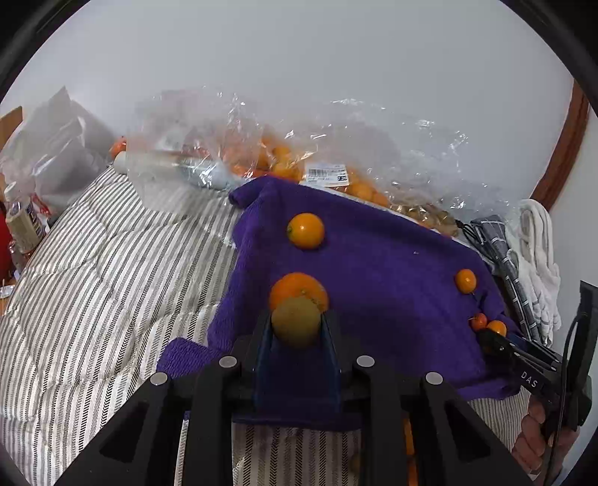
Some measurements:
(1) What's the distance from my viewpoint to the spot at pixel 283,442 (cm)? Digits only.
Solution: 10.8
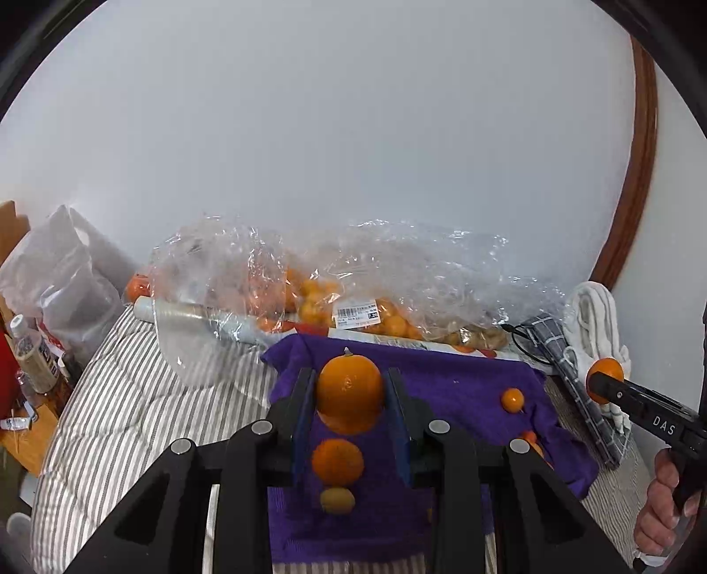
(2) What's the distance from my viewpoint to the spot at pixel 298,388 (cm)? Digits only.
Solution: 10.0
